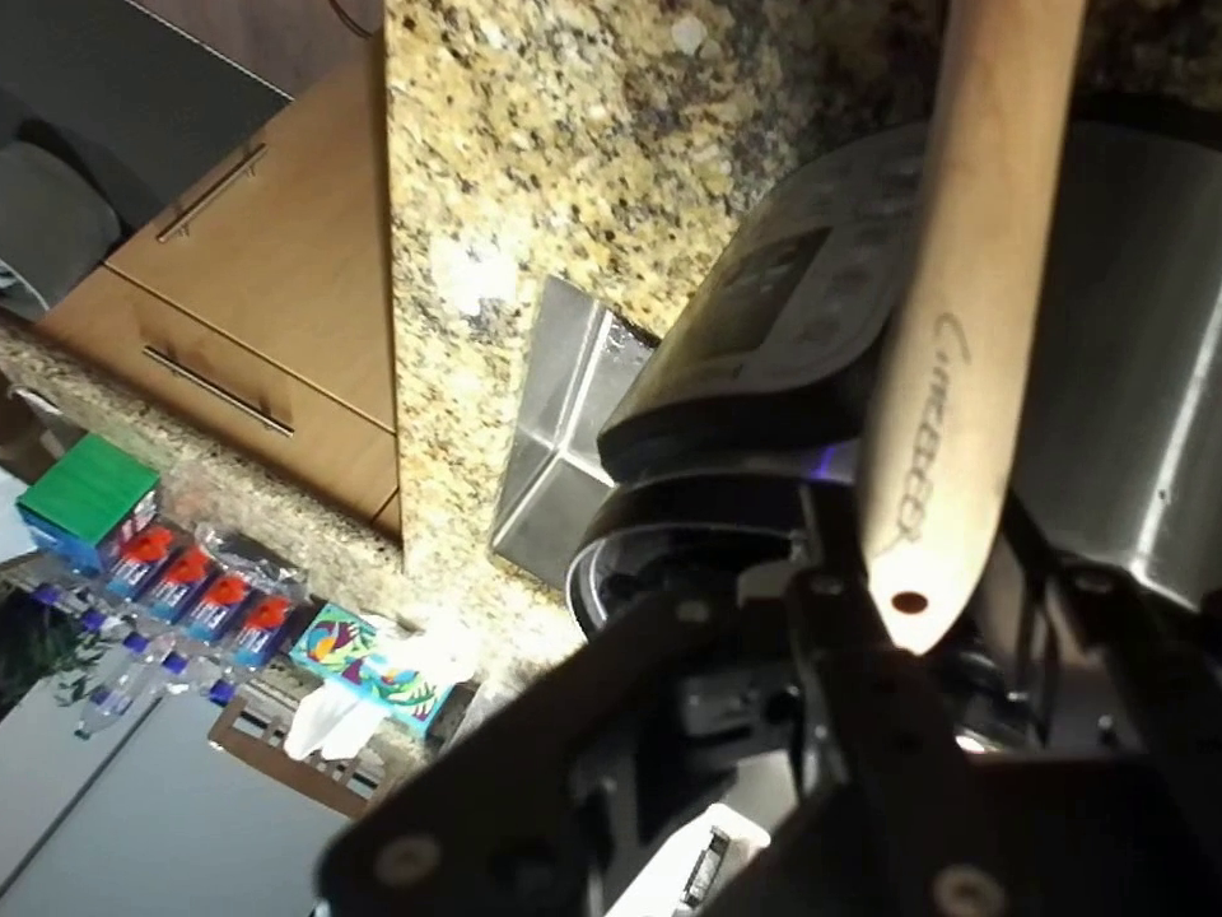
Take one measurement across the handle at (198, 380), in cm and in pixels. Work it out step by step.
Actual size ≈ 20.9 cm
Edge pixels: (142, 347), (292, 435)
Size in pixels = sqrt((292 - 142)^2 + (435 - 347)^2) = 174 px
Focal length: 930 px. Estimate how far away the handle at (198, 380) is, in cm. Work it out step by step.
Distance from the camera = focal length * actual size / size in pixels = 930 * 20.9 / 174 = 111.7 cm
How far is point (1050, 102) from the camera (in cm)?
14.5
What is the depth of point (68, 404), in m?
1.164
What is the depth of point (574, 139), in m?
0.410
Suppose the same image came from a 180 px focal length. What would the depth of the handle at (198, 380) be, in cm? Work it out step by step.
Distance from the camera = focal length * actual size / size in pixels = 180 * 20.9 / 174 = 21.6 cm
